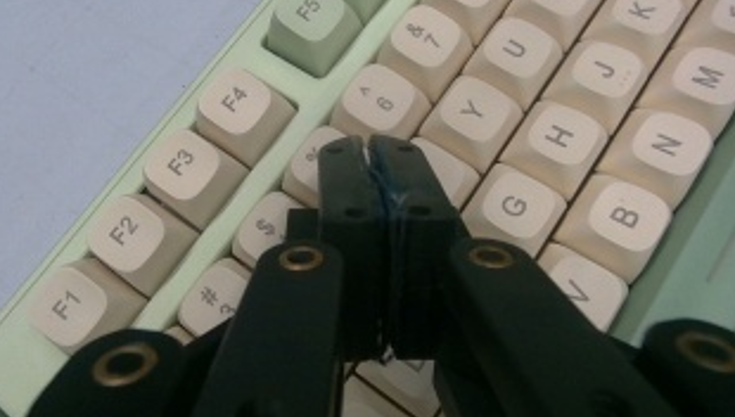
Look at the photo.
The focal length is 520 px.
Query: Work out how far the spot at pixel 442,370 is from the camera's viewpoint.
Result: 3.3 in
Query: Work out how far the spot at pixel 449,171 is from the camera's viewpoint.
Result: 4.4 in
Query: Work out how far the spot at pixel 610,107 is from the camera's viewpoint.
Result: 4.5 in
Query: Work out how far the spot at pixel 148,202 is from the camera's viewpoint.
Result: 4.4 in
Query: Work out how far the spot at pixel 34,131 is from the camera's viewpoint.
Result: 6.6 in
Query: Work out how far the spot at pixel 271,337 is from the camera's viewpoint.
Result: 2.4 in
